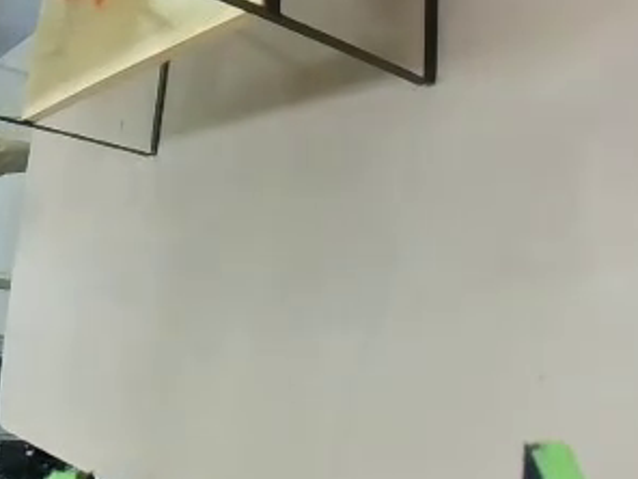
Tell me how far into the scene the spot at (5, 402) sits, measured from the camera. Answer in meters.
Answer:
It's roughly 1.07 meters from the lens.
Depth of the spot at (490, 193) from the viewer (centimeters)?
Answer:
51 centimeters, roughly.
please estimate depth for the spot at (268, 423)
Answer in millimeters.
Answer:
It's about 636 millimeters away.
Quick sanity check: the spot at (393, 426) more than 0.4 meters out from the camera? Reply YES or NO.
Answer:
YES
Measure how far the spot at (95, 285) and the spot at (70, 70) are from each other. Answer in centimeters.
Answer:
Straight line: 32 centimeters.
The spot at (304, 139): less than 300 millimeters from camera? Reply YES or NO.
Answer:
NO
